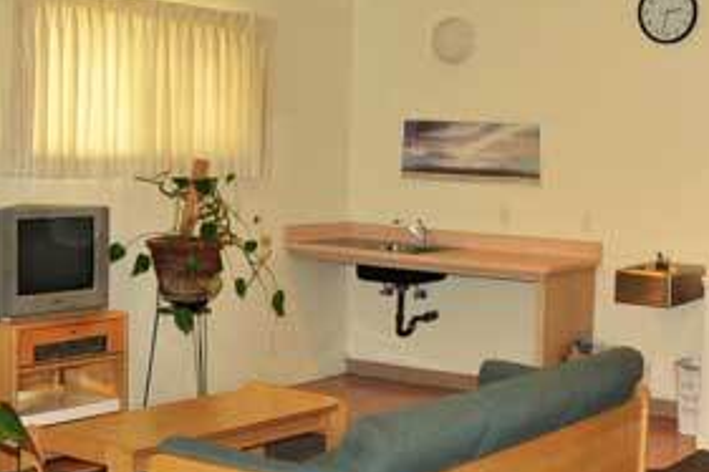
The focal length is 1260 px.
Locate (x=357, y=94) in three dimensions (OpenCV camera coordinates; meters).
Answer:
(0.02, -0.88, 7.88)

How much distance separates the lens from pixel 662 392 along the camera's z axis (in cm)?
678

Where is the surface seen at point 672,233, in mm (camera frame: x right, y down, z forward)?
(1728, -12, 6723)

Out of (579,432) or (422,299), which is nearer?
(579,432)

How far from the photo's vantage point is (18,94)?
5958 mm

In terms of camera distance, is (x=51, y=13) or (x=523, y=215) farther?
(x=523, y=215)

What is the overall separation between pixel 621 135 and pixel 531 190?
66 cm

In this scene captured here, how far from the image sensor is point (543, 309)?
6500 mm

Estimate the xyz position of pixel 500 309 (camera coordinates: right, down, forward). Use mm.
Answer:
(851, 427, 7320)

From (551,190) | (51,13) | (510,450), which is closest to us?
(510,450)

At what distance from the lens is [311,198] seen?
25.1 feet

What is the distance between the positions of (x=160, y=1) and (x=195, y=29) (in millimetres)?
249

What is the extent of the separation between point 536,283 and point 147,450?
9.19ft

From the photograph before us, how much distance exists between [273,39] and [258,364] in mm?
1847

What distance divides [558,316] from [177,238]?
207 cm

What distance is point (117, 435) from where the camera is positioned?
15.4 ft

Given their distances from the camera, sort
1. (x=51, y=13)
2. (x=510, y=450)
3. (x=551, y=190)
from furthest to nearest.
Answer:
(x=551, y=190)
(x=51, y=13)
(x=510, y=450)

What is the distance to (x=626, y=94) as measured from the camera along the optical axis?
685cm

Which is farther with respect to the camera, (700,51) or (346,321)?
(346,321)

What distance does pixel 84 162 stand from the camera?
6.26m

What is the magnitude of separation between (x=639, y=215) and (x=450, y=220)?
1.24 meters

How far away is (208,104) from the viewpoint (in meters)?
6.86

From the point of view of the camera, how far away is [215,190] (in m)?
6.68
